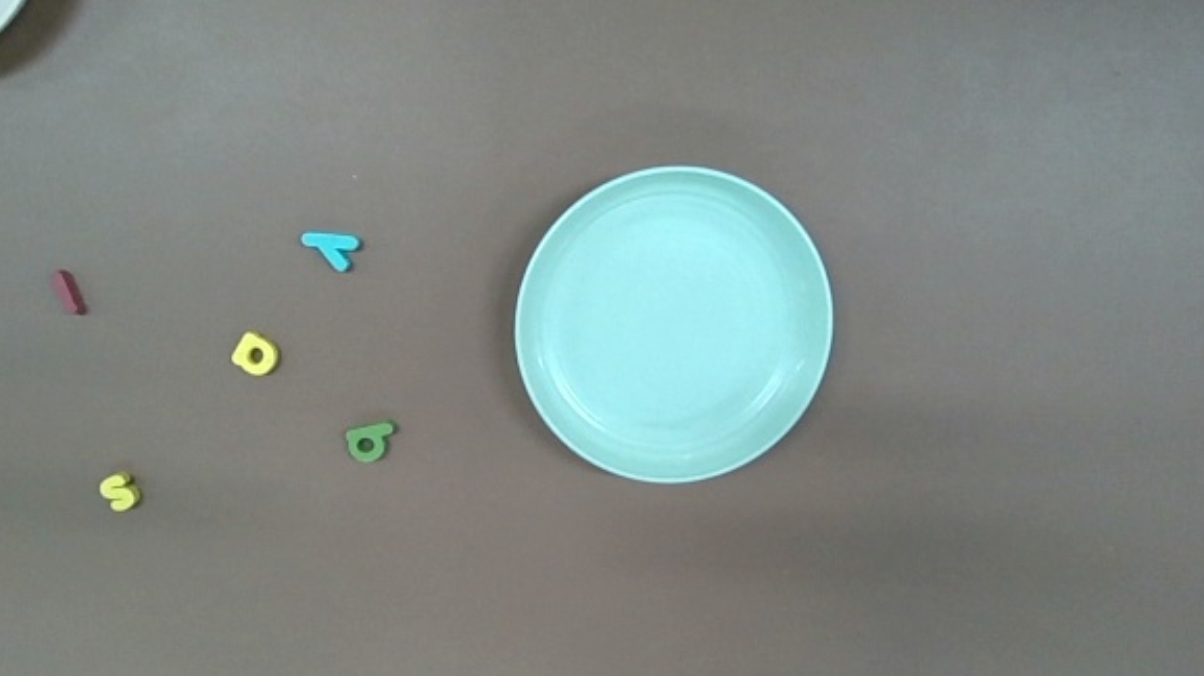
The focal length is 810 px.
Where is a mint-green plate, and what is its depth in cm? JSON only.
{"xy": [672, 332], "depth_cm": 52.6}
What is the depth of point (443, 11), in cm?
48.1
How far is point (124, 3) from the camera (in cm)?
47.9
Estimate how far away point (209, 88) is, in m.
0.491
